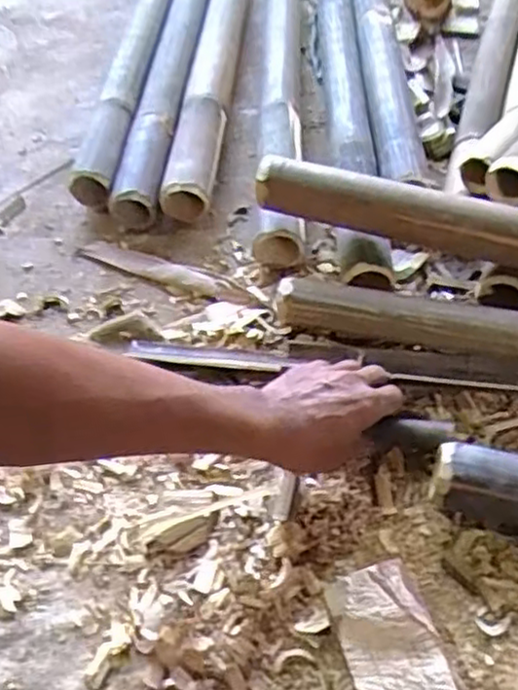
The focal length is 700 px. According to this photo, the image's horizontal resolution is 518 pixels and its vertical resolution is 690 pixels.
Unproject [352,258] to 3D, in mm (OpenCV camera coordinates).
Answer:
(101, -93, 748)

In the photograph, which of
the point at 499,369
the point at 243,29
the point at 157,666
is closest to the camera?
the point at 157,666

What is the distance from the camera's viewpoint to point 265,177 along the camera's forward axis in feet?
2.27

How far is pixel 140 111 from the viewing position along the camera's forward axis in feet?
2.86

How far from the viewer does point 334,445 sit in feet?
1.81

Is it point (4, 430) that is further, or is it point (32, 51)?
point (32, 51)

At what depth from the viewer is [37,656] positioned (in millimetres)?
551

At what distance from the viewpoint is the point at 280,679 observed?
52.6 centimetres

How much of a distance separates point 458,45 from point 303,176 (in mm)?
477

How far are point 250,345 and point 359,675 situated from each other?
0.32 m

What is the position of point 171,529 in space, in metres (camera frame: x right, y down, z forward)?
(-0.073, 0.155, 0.591)

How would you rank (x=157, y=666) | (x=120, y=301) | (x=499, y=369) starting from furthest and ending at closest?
1. (x=120, y=301)
2. (x=499, y=369)
3. (x=157, y=666)

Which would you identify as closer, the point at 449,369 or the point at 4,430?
the point at 4,430

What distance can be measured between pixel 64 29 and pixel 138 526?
83.5 cm

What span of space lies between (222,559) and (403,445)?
0.607ft

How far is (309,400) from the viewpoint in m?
0.54

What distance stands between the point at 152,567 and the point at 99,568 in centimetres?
4.5

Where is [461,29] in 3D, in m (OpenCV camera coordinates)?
(0.295, -0.460, 1.014)

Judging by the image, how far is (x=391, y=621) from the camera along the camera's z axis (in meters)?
0.49

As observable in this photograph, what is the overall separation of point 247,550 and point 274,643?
2.95 inches

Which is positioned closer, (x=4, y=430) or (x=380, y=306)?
(x=4, y=430)

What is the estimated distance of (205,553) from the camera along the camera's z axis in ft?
1.91

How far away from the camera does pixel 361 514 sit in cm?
58.9
